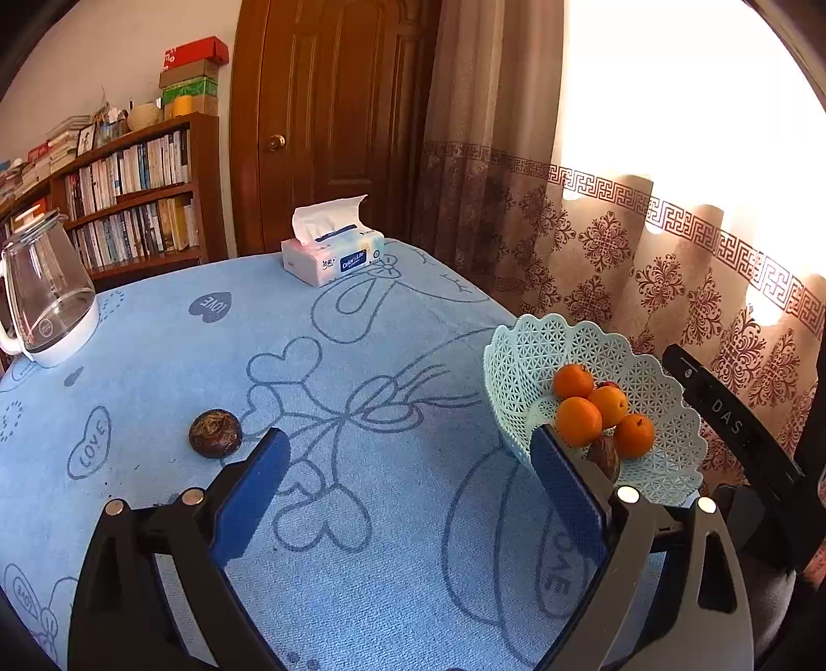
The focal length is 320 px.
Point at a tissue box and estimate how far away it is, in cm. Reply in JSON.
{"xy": [334, 255], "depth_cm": 40.2}
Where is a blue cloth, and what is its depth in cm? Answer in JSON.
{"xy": [406, 543], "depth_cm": 16.5}
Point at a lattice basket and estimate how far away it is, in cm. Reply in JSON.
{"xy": [523, 357], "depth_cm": 28.2}
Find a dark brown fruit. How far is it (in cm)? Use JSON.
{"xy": [216, 434], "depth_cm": 19.0}
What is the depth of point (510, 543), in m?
0.166
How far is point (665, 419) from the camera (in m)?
0.223
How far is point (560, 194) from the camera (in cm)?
62.7
